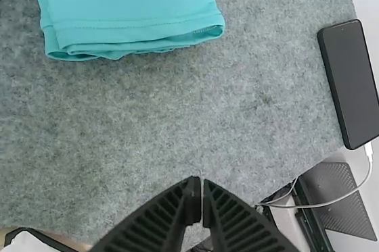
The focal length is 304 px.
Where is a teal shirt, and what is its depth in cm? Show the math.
Location: (124, 7)
Edges: (40, 18), (223, 18)
Span in pixels = 223 - 40 = 183 px
Real span ~ 14.5 cm
Depth = focal length * real span / span in pixels = 304 * 14.5 / 183 = 24.1 cm
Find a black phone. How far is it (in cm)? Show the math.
Location: (352, 82)
Edges: (337, 24), (367, 142)
Span in pixels = sqrt((367 - 337)**2 + (142 - 24)**2) = 122 px
Real span ~ 16.6 cm
Depth = focal length * real span / span in pixels = 304 * 16.6 / 122 = 41.4 cm
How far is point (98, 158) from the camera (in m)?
0.259
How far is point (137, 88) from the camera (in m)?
0.277
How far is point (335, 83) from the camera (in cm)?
39.7
